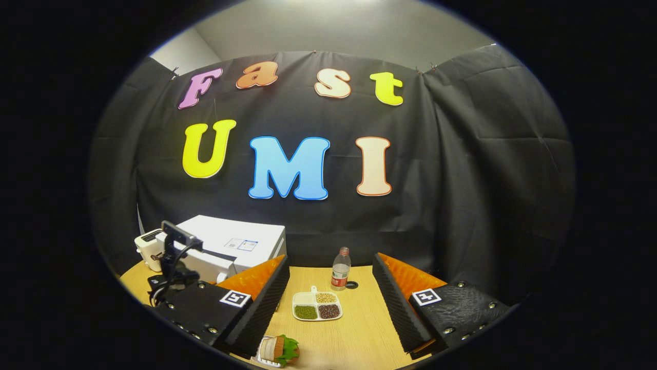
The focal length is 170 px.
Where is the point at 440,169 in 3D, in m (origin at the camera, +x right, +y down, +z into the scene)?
(0.545, -0.102, 0.666)

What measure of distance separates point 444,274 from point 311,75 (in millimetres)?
1315

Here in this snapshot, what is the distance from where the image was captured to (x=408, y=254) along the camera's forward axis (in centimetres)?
71.0

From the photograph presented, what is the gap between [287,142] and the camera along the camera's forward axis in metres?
0.65

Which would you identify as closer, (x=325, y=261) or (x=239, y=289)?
(x=239, y=289)

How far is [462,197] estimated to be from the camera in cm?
56.0

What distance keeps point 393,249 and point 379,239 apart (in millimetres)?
114

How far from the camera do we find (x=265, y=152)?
637 millimetres

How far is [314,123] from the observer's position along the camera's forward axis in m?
0.66

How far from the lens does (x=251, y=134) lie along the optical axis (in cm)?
61.9

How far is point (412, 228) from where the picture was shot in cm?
70.1

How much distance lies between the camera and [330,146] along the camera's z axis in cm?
67.5

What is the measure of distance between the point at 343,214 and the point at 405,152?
0.44m

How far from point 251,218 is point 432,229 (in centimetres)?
85.7

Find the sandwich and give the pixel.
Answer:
(279, 349)

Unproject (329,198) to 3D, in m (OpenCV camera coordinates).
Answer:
(0.002, 0.047, 0.684)

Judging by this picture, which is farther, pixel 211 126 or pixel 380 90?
pixel 380 90

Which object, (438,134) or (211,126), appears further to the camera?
(438,134)
